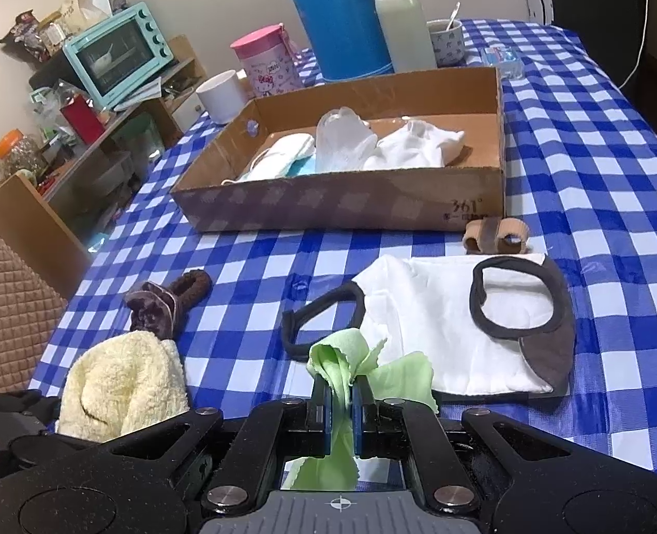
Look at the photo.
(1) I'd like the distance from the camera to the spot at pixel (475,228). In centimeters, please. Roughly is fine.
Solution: It's roughly 28 centimeters from the lens.
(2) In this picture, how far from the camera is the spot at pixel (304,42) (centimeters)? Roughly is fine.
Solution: Depth: 121 centimeters.
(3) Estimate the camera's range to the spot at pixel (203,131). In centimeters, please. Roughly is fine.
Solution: Looks like 70 centimeters.
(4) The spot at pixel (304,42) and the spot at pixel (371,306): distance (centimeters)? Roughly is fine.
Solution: About 126 centimeters apart.
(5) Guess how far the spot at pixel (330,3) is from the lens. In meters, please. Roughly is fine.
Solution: Approximately 0.47 meters.
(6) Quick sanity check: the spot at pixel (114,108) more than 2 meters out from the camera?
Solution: Nope
